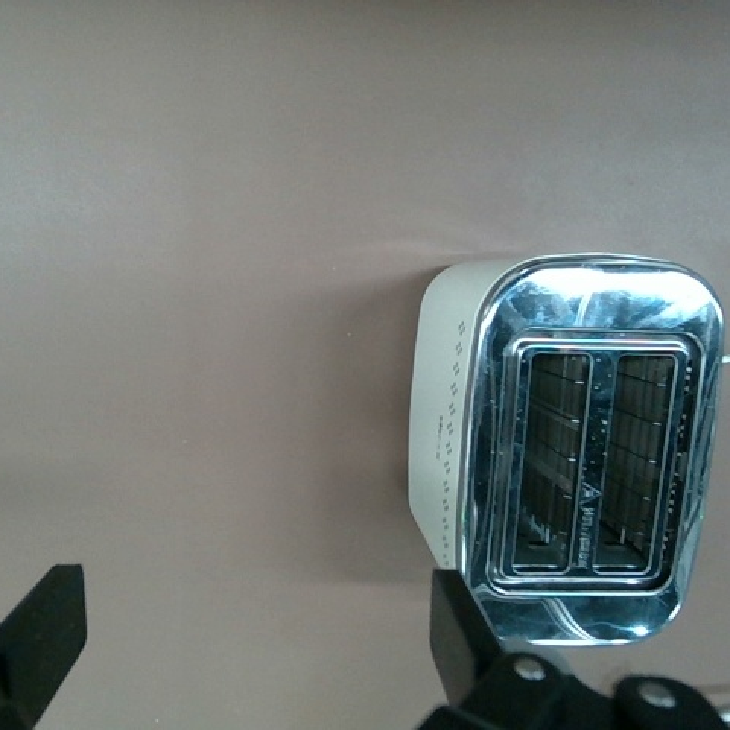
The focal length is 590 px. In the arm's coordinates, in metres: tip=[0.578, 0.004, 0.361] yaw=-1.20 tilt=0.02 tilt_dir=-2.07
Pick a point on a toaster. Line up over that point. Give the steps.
Toaster: pixel (589, 488)
Where the gripper would land: (280, 380)
Error right in the image ≈ 0.191 m
Error up in the image ≈ -0.043 m
Image right, in the arm's axes = (cos(yaw), sin(yaw)) = (cos(-1.20), sin(-1.20)) = (0.362, -0.932)
Image up, in the arm's axes = (-sin(yaw), cos(yaw)) = (0.932, 0.362)
Move = error right × image right + error up × image up = 0.191 × (0.362, -0.932) + (-0.043) × (0.932, 0.362) = (0.029, -0.194) m
Target = tip + move = (0.578, 0.004) + (0.029, -0.194) = (0.607, -0.190) m
Distance to move = √(0.029² + (-0.194)²) = 0.196 m
Lined up already (within 0.02 m)? 0.196 ≥ 0.02, so no
